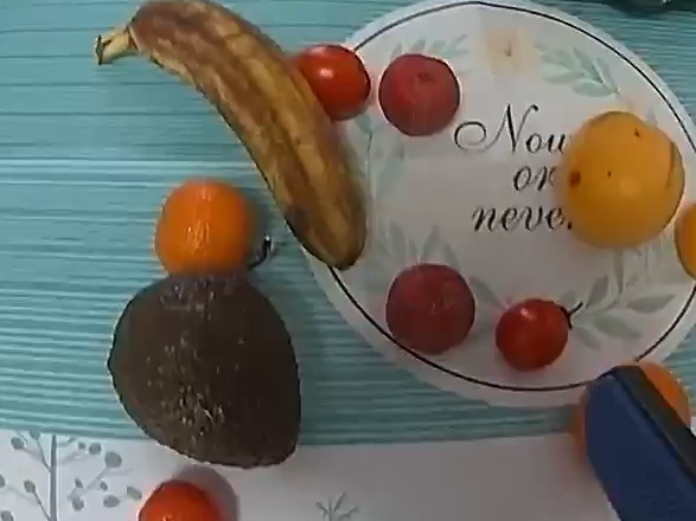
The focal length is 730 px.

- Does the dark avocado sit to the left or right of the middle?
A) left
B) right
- A)
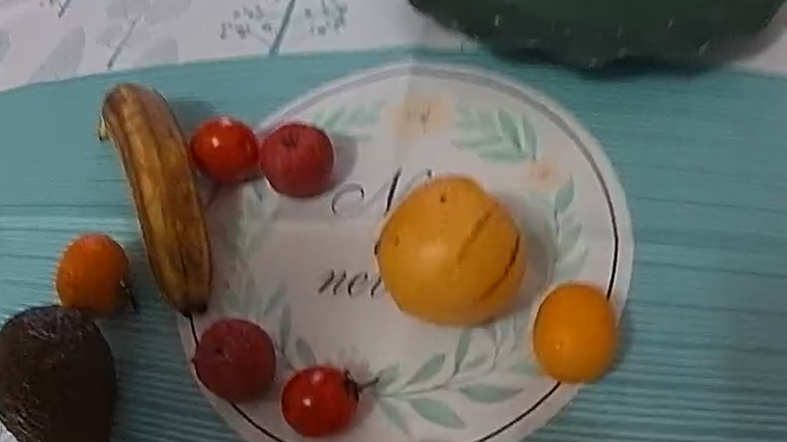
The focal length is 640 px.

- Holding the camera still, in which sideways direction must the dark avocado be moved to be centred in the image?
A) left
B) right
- B)
